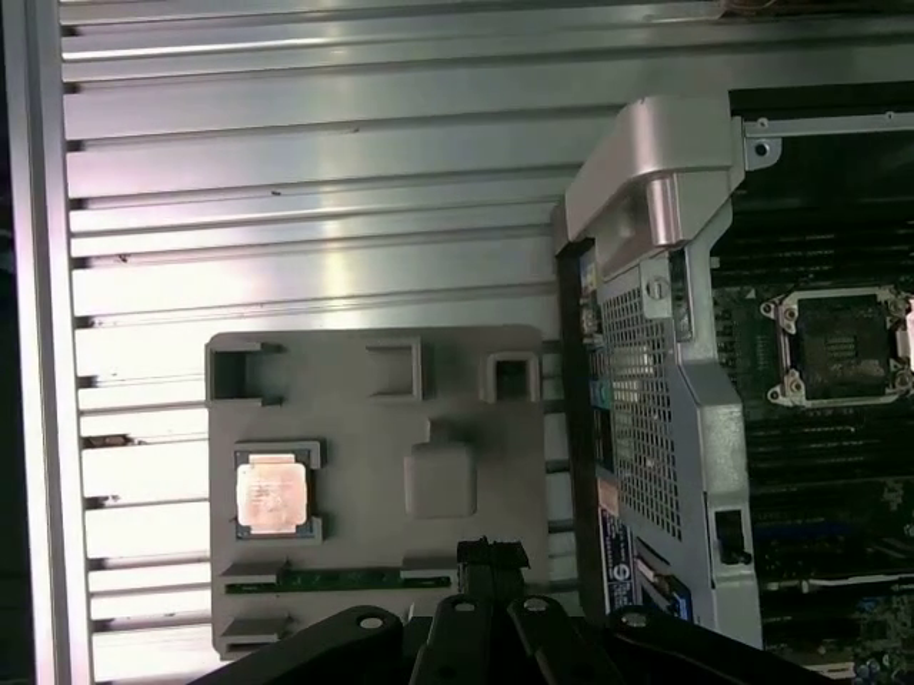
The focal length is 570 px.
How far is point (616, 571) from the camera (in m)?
0.354
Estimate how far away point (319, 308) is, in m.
0.374
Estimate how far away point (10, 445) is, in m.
0.375
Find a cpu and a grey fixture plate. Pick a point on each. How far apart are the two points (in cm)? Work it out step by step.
Cpu: at (277, 494), depth ~ 34.9 cm
Grey fixture plate: at (359, 441), depth ~ 36.6 cm
Gap across the image ~ 5.6 cm
Depth gap = 36.6 - 34.9 = 1.7 cm
Total distance = sqrt(gap across the image**2 + depth gap**2) = sqrt(5.6**2 + 1.7**2) = 5.9 cm
